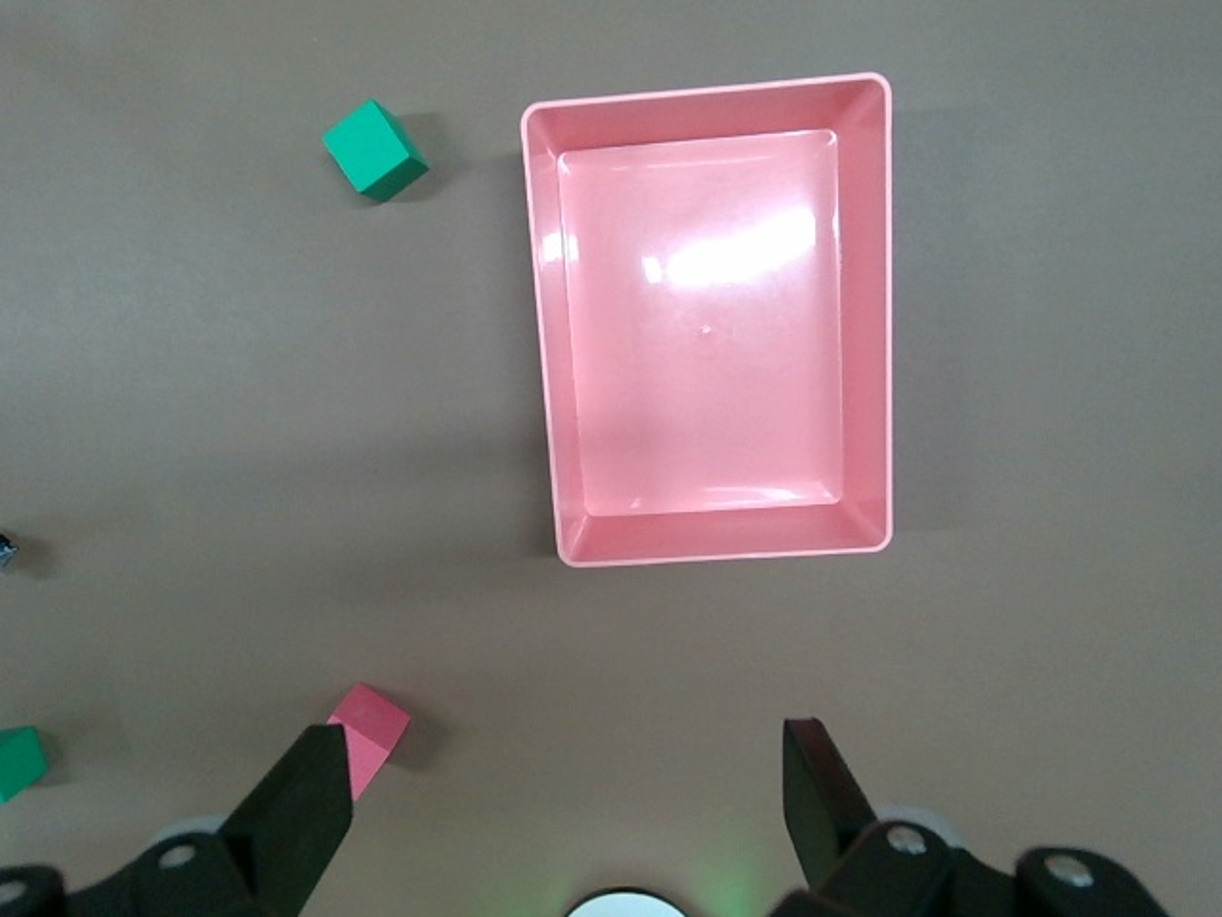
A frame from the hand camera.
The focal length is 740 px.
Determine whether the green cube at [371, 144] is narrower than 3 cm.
nope
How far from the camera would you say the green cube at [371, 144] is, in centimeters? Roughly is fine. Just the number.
54
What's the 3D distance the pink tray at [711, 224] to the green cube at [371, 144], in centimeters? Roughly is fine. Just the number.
26
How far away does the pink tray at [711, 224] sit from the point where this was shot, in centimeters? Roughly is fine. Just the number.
58
